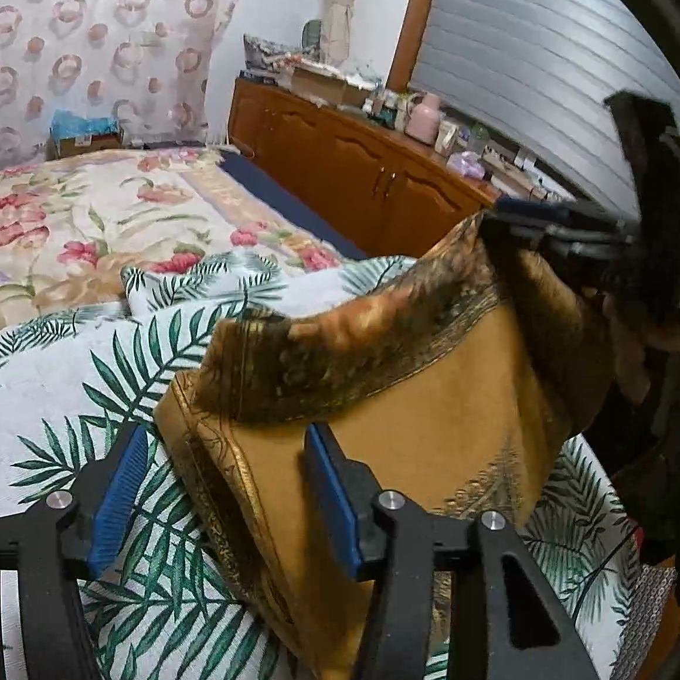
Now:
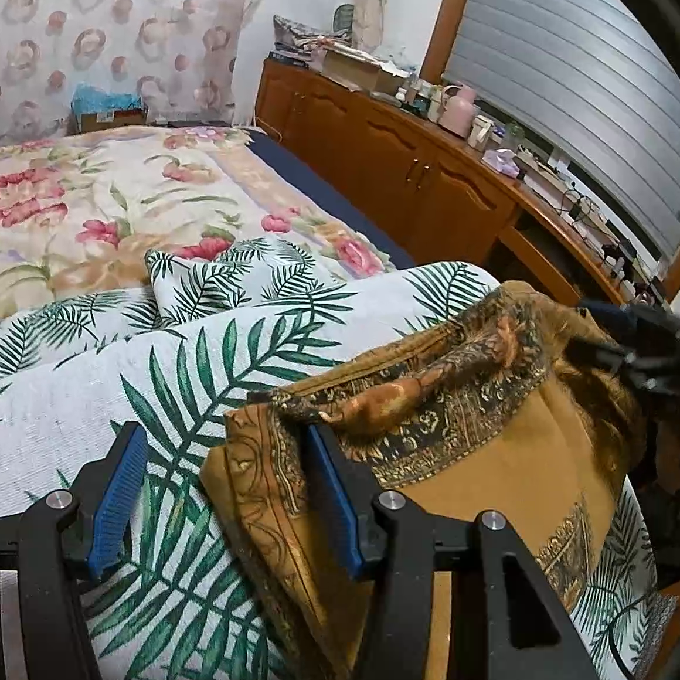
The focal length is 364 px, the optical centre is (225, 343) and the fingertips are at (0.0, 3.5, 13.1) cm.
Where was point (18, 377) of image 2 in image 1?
[14, 356]
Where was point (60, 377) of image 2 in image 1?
[49, 354]
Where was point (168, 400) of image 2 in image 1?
[128, 368]
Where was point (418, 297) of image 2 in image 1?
[347, 289]
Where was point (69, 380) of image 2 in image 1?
[53, 357]
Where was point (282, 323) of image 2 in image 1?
[232, 309]
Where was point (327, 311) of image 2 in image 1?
[260, 302]
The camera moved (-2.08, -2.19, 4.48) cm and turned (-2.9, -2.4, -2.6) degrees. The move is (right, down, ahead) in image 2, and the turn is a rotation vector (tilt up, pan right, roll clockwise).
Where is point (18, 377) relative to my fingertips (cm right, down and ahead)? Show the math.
Match in image 1: (14, 356)
Lens distortion: too large to triangulate
Estimated depth ~ 13.7 cm
Right of the camera ~ -8.8 cm
Down from the camera ~ 1.5 cm
Offset = (right, down, depth) - fingertips = (-8.8, 1.5, 13.7) - (0.0, 3.5, 13.1) = (-8.8, -2.0, 0.6) cm
Is that point where the fingertips would close? no
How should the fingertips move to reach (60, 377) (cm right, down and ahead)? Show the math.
Match in image 1: (49, 354)
Lens distortion: large, but it mostly cancels out here
With the camera's turn undone = (49, 354) rotated by (2.9, 2.4, 2.6) degrees = (68, 328)
Shift in y = 328 - 377 = -49 px
Pixels from centre = 328 - 343 = -15 px
Depth = (focal length * move down - pixels from centre * move ahead) / shift = (364 * (-2.19) - (-15) * 4.48) / (-49) = (-797.16 - (-67.2)) / (-49) = -729.96 / (-49) = 14.9 cm
Right of the camera ~ -7.3 cm
Down from the camera ~ 1.5 cm
Offset = (right, down, depth) - fingertips = (-7.3, 1.5, 14.9) - (0.0, 3.5, 13.1) = (-7.3, -2.0, 1.8) cm
Is that point where the fingertips would close? no
